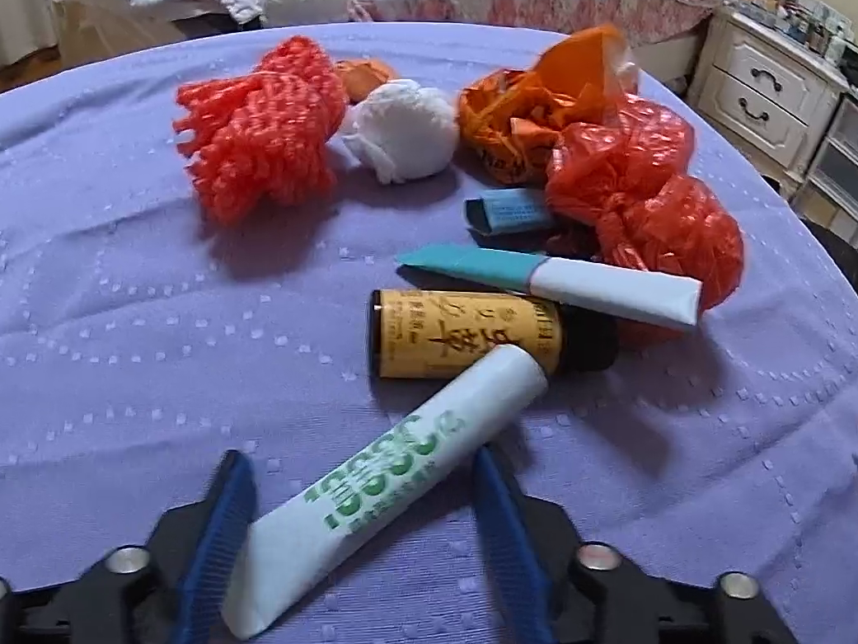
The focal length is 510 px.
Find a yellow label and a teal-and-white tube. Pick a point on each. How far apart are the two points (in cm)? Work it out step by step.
Yellow label: at (470, 336), depth: about 12.5 cm
Teal-and-white tube: at (561, 275), depth: about 12.4 cm
Difference across the image: about 2.9 cm
Depth difference = 12.5 - 12.4 = 0.1 cm
Total distance = sqrt(difference across the image^2 + depth difference^2) = sqrt(2.9^2 + 0.1^2) = 2.9 cm
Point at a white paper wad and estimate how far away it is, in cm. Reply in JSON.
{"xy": [400, 130], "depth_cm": 17.6}
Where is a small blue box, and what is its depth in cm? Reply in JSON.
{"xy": [508, 211], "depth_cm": 16.5}
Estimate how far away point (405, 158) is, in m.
0.18
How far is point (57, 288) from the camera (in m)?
0.16
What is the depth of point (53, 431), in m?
0.13
